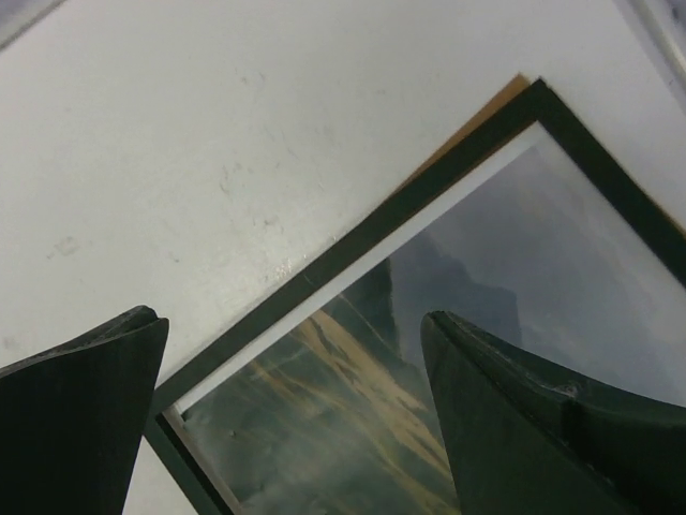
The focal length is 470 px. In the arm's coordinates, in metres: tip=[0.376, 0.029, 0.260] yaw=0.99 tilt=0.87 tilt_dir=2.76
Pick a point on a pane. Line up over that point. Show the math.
Pane: pixel (314, 429)
Where the gripper would land: (362, 272)
Offset right in the image ~ -0.041 m
Offset up in the image ~ -0.137 m
Image right, in the arm's axes = (cos(yaw), sin(yaw)) = (cos(0.99), sin(0.99)) = (0.549, 0.836)
Image up, in the arm's axes = (-sin(yaw), cos(yaw)) = (-0.836, 0.549)
Move = offset right * image right + offset up * image up = -0.041 * (0.549, 0.836) + (-0.137) * (-0.836, 0.549) = (0.092, -0.109) m
Goal = tip + move = (0.376, 0.029) + (0.092, -0.109) = (0.468, -0.080) m
Distance to move = sqrt(0.092**2 + (-0.109)**2) = 0.143 m
Lined up to begin with (within 0.02 m)? 0.143 >= 0.02, so no
